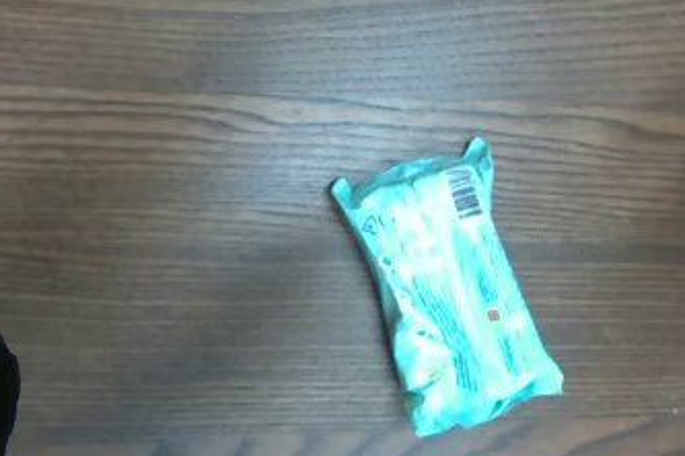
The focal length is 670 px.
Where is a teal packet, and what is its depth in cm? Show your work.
Location: (474, 360)
Edge pixels: (407, 163), (490, 417)
Size in pixels = √((490 − 407)² + (417 − 163)²) = 267 px
True size ≈ 12.4 cm
Distance = focal length × true size / size in pixels = 670 × 12.4 / 267 = 31.1 cm
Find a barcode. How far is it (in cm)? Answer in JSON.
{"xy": [459, 175], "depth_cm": 32.0}
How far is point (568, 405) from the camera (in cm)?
34.6
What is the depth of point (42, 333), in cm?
30.1
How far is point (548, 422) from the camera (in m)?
0.34
